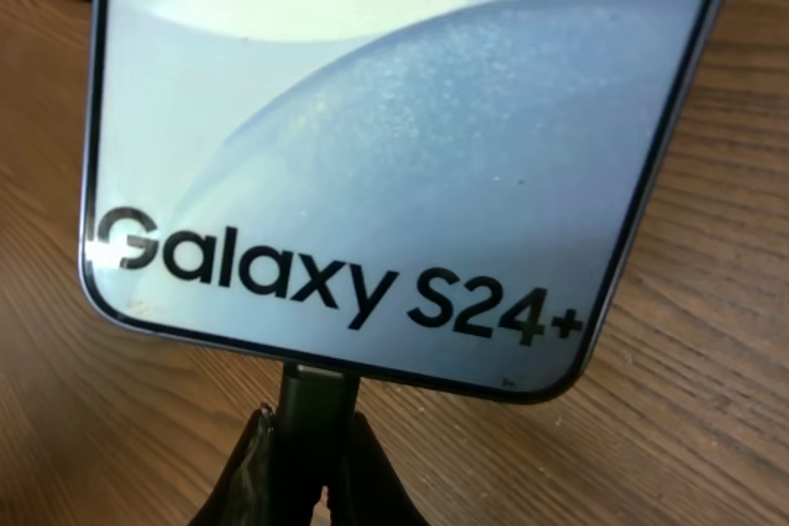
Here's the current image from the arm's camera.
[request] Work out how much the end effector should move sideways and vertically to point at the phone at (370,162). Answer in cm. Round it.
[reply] Right by 1 centimeter and up by 6 centimeters.
